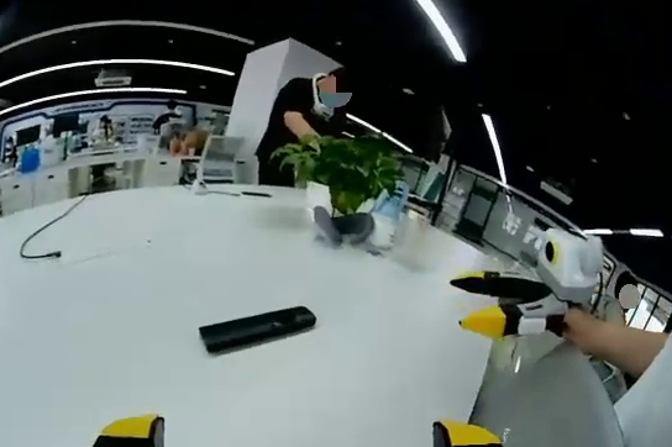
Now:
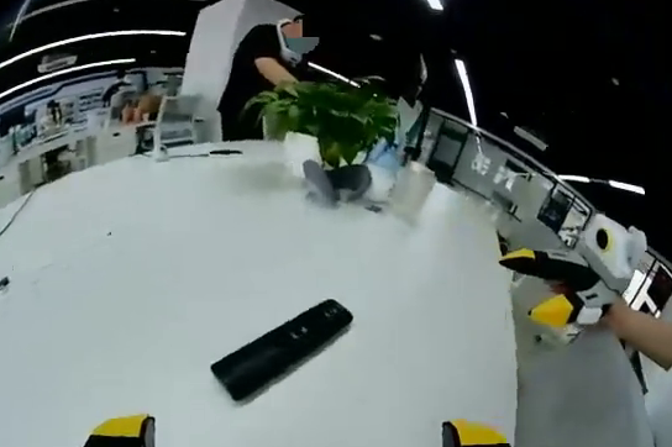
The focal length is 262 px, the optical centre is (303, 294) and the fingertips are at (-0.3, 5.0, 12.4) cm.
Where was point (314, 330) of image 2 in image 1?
[285, 325]
